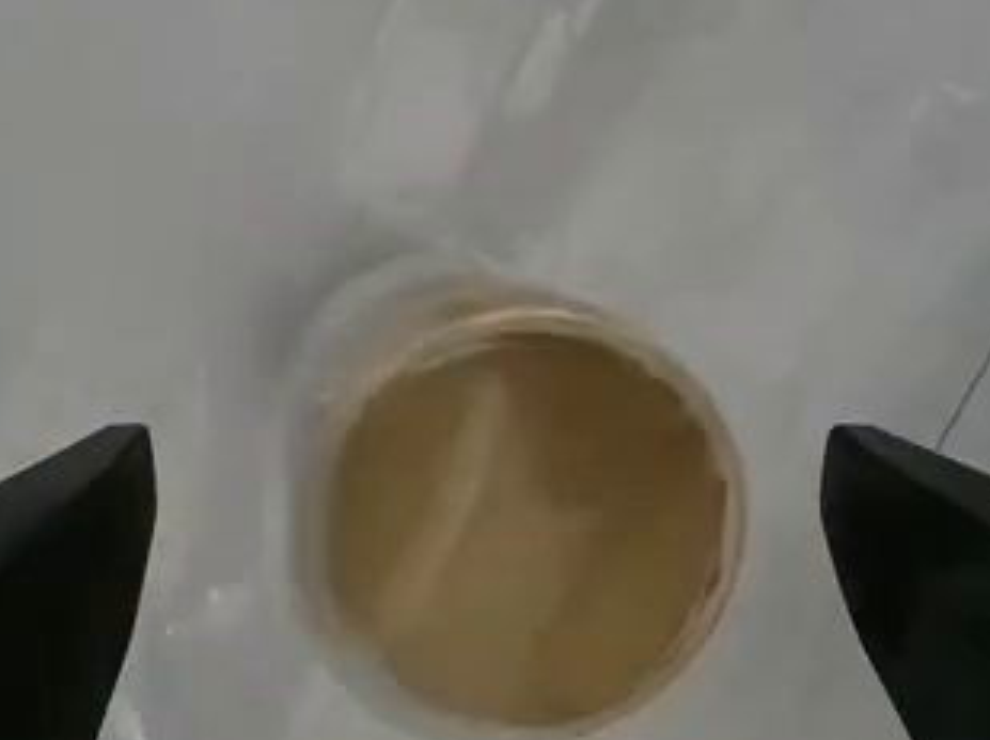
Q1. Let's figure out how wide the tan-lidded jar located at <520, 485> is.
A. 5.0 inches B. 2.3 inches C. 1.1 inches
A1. B

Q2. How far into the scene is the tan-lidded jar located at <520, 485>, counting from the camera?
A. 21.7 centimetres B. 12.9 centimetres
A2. B

